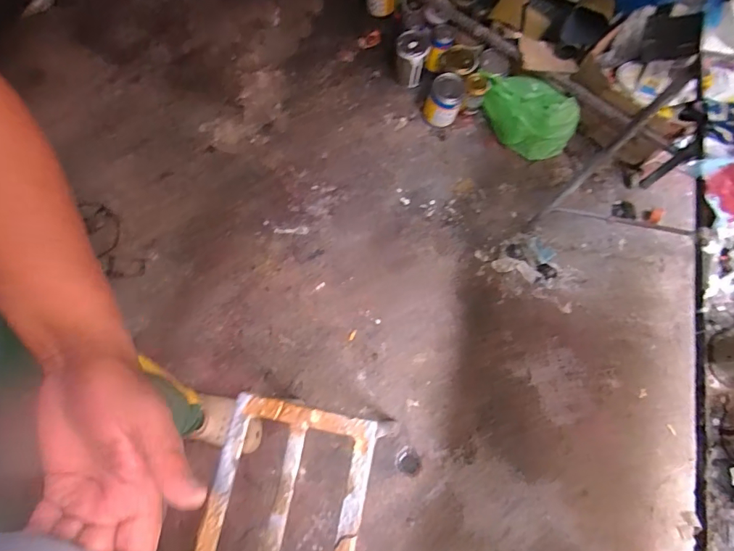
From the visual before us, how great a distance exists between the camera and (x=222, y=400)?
1.178 metres

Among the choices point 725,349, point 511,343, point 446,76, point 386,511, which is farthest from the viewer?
point 446,76

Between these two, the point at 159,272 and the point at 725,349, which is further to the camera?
the point at 159,272

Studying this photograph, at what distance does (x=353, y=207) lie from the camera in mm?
1348

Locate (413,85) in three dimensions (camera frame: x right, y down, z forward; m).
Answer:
(0.153, -0.633, 1.471)

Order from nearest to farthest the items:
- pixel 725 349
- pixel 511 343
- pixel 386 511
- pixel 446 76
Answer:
pixel 725 349 < pixel 386 511 < pixel 511 343 < pixel 446 76

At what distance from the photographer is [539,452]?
115.3 centimetres

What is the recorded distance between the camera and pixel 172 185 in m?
1.340

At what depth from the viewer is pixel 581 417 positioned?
46.15 inches

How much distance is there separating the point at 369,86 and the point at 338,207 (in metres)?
0.443

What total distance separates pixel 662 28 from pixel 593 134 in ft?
1.021

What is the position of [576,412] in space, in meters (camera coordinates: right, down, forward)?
(0.558, 0.363, 1.177)

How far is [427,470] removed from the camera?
1123 mm

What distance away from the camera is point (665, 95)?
747 mm

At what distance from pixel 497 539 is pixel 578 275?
29.18 inches

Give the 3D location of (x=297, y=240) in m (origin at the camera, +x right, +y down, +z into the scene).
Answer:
(-0.206, -0.104, 1.304)

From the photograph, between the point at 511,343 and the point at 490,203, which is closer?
the point at 511,343

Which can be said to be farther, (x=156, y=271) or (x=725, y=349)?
(x=156, y=271)

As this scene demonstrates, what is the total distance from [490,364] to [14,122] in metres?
1.132

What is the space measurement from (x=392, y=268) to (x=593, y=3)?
0.977 meters

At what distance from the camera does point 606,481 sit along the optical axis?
1134 mm

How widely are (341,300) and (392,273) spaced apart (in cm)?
16.5

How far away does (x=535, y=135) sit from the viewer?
133.1cm
